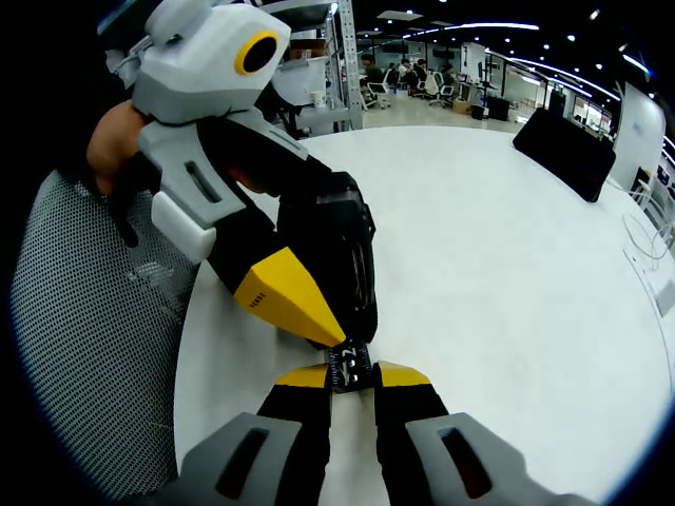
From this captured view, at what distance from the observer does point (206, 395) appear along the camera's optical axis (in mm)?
111

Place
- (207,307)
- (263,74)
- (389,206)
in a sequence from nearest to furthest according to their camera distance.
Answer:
(263,74) < (207,307) < (389,206)

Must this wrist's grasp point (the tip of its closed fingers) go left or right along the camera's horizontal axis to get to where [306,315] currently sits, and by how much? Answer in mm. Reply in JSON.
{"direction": "left", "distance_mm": 19}

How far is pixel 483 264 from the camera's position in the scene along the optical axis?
0.161 meters

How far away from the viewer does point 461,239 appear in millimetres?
182

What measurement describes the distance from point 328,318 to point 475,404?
0.103 metres

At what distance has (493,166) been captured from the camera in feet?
0.911

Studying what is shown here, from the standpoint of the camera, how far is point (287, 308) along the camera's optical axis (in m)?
0.082

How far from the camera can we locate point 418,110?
3.262m

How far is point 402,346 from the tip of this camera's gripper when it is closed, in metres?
0.032

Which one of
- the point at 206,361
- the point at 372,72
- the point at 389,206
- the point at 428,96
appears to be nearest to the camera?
the point at 206,361

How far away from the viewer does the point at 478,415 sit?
0.293ft

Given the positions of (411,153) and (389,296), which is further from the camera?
(411,153)

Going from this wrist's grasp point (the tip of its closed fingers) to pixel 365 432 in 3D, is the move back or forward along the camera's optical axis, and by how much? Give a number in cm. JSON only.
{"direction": "back", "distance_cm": 3.0}

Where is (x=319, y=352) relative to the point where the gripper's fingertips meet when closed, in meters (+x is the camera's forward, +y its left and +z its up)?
(0.006, 0.021, 0.003)

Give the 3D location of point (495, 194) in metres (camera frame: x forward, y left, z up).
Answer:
(0.225, -0.185, 0.080)

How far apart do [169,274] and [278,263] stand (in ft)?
0.585

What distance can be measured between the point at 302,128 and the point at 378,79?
3816mm

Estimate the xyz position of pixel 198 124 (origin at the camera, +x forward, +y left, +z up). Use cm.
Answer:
(8.5, 8.0, 7.2)

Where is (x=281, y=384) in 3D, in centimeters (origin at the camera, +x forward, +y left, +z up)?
(8.0, 2.7, -5.2)

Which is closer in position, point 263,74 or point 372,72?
point 263,74

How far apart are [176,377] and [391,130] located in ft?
1.670

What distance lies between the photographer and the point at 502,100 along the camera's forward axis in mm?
2814

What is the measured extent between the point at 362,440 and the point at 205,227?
0.128 meters

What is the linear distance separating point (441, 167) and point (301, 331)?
11.36 inches

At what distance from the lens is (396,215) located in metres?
0.211

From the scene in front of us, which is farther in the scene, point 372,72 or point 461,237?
point 372,72
